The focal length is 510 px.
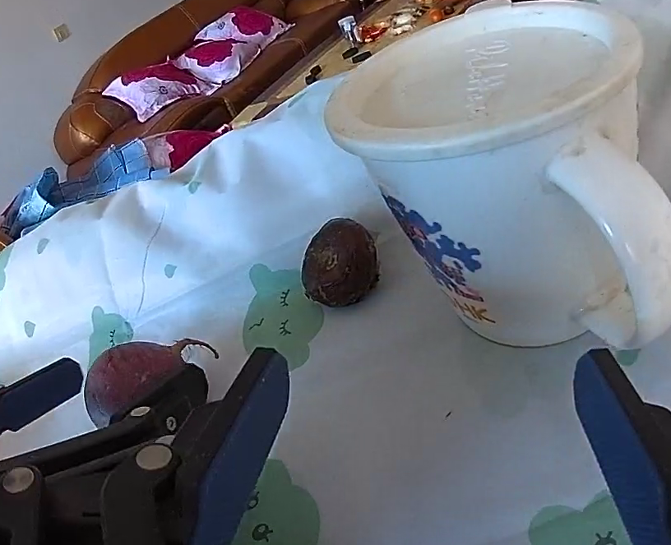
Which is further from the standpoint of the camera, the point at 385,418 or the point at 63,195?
the point at 63,195

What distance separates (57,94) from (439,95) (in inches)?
115.68

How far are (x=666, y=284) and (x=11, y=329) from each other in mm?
391

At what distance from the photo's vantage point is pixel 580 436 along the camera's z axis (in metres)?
0.138

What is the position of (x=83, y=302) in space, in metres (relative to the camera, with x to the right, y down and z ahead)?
(-0.165, 0.022, 0.300)

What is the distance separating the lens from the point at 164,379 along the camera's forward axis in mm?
185

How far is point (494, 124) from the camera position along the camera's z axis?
0.355 ft

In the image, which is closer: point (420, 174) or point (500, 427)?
point (420, 174)

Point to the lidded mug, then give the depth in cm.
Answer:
[506, 182], 11.8 cm

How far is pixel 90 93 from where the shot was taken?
235.6 centimetres

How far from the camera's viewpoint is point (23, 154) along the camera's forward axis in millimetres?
2289

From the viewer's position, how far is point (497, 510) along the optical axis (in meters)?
0.135

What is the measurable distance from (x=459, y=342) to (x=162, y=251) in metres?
0.176

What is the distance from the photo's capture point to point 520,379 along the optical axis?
6.48 inches

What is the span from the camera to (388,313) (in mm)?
216

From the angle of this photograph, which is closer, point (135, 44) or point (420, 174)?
point (420, 174)

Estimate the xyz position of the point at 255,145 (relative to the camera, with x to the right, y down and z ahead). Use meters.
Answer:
(-0.046, -0.069, 0.273)

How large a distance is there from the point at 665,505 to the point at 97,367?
20.1 centimetres
